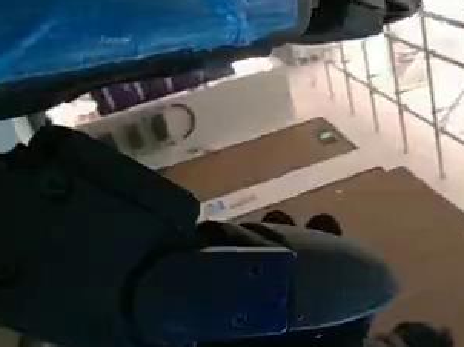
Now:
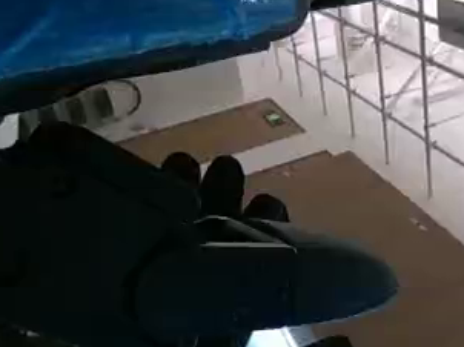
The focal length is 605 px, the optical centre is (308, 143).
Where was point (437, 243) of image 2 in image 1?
out of view
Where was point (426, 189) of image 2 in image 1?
out of view
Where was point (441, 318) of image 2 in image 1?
out of view
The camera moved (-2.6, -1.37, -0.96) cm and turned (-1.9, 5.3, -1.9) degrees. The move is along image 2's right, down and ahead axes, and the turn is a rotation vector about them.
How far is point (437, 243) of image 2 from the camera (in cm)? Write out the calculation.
In image 1: out of view, so can't triangulate
Estimated depth ≈ 296.4 cm
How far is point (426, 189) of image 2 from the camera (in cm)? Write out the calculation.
In image 1: out of view, so can't triangulate
Estimated depth ≈ 354.8 cm
